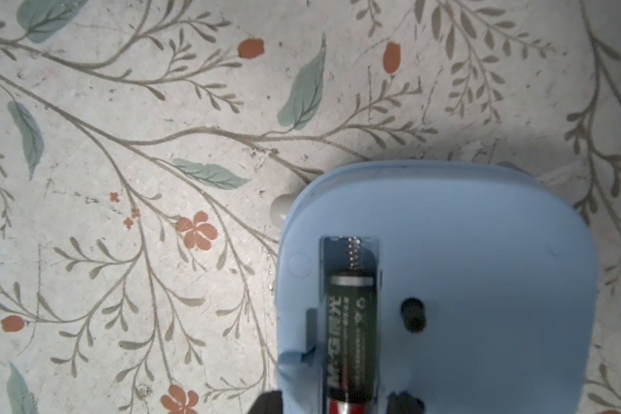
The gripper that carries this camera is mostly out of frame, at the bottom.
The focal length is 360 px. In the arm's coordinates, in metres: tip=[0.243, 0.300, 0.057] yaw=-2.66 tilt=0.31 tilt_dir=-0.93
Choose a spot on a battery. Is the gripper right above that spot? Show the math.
Battery: pixel (350, 336)
Spot straight below the gripper: (340, 406)
Gap right in the picture ≈ 0.003 m
Gap up in the picture ≈ 0.018 m
Picture right, in the arm's axes = (cos(yaw), sin(yaw)) = (cos(-2.66), sin(-2.66)) = (-0.886, -0.463)
Picture up, in the arm's axes = (-sin(yaw), cos(yaw)) = (0.463, -0.886)
Move = gap right × picture right + gap up × picture up = 0.003 × (-0.886, -0.463) + 0.018 × (0.463, -0.886) = (0.006, -0.017) m
Target = tip + move = (0.243, 0.300) + (0.006, -0.017) = (0.249, 0.283) m
Length of the move = √(0.006² + (-0.017)²) = 0.018 m
Lined up (within 0.02 m)? 0.018 < 0.02, so yes
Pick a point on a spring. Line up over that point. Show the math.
Spring: pixel (354, 252)
Spot straight below the gripper: (340, 406)
Gap right in the picture ≈ 0.003 m
Gap up in the picture ≈ 0.039 m
Picture right, in the arm's axes = (cos(yaw), sin(yaw)) = (cos(-2.66), sin(-2.66)) = (-0.886, -0.463)
Picture up, in the arm's axes = (-sin(yaw), cos(yaw)) = (0.463, -0.886)
Move = gap right × picture right + gap up × picture up = 0.003 × (-0.886, -0.463) + 0.039 × (0.463, -0.886) = (0.015, -0.036) m
Target = tip + move = (0.243, 0.300) + (0.015, -0.036) = (0.258, 0.264) m
Length of the move = √(0.015² + (-0.036)²) = 0.039 m
Already lined up (within 0.02 m)? 0.039 ≥ 0.02, so no
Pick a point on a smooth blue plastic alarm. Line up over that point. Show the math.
Smooth blue plastic alarm: pixel (477, 336)
Spot straight below the gripper: (340, 406)
Gap right in the picture ≈ 0.037 m
Gap up in the picture ≈ 0.018 m
Picture right, in the arm's axes = (cos(yaw), sin(yaw)) = (cos(-2.66), sin(-2.66)) = (-0.886, -0.463)
Picture up, in the arm's axes = (-sin(yaw), cos(yaw)) = (0.463, -0.886)
Move = gap right × picture right + gap up × picture up = 0.037 × (-0.886, -0.463) + 0.018 × (0.463, -0.886) = (-0.024, -0.033) m
Target = tip + move = (0.243, 0.300) + (-0.024, -0.033) = (0.219, 0.267) m
Length of the move = √((-0.024)² + (-0.033)²) = 0.041 m
Already lined up (within 0.02 m)? 0.041 ≥ 0.02, so no
